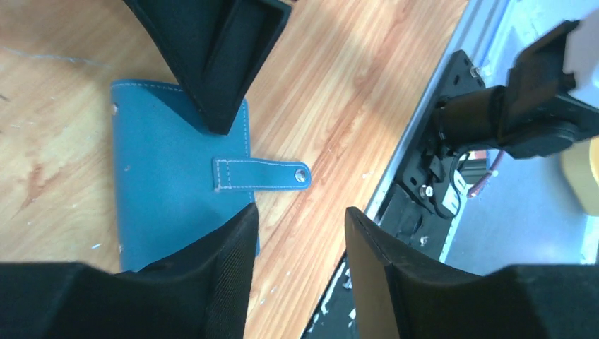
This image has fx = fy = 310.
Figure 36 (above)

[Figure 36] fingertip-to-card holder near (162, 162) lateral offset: left 76 mm
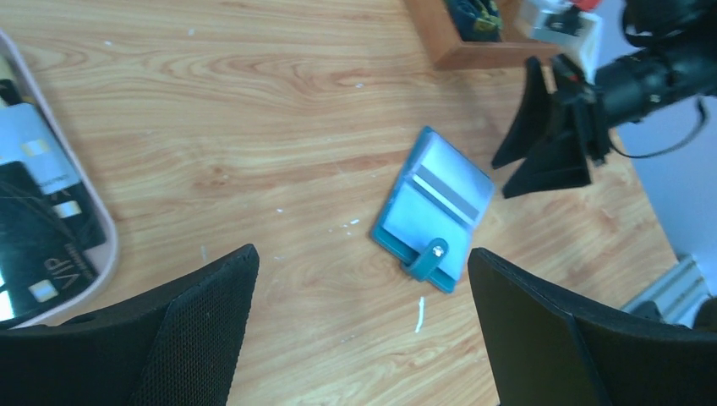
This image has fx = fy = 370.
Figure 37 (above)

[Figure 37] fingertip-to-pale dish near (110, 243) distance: 186 mm
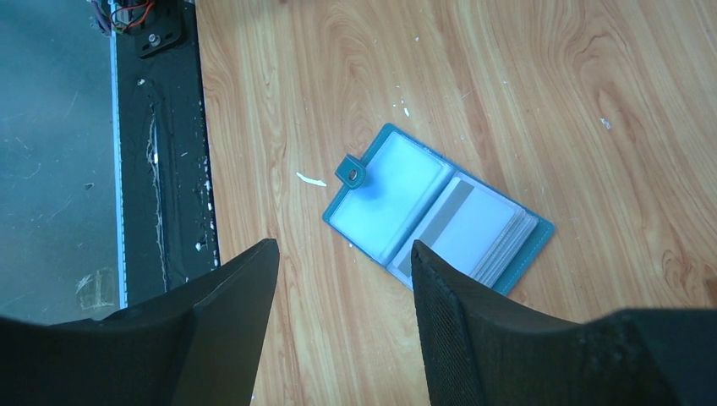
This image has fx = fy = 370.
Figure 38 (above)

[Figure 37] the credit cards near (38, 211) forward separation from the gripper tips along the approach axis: 50 mm
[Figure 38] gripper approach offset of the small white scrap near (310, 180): 154 mm
